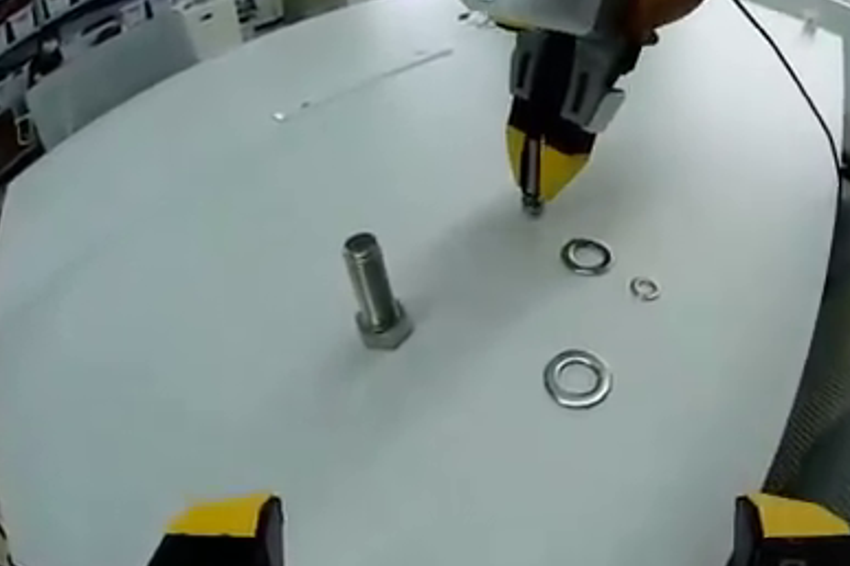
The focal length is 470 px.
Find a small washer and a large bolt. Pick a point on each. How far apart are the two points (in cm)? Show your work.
Small washer: at (574, 400), depth ≈ 23.6 cm
Large bolt: at (385, 325), depth ≈ 25.5 cm
Difference in the image plane ≈ 10.9 cm
Depth difference = 25.5 − 23.6 = 1.9 cm
Straight-line distance = √(difference in the image plane² + depth difference²) = √(10.9² + 1.9²) = 11.1 cm
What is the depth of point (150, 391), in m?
0.23
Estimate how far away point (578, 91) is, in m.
0.26
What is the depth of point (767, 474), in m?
0.20
